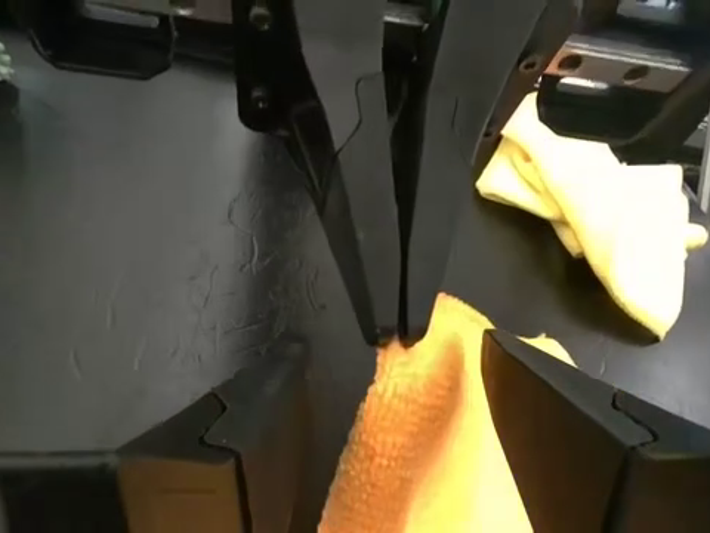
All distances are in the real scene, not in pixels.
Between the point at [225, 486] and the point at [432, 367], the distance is 0.064 m.
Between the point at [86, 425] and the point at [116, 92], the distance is 0.238 m.
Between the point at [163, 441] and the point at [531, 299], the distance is 0.266 m.
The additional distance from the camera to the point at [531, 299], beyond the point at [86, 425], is 0.107 m.
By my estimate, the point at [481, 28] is 0.099 m from the camera.
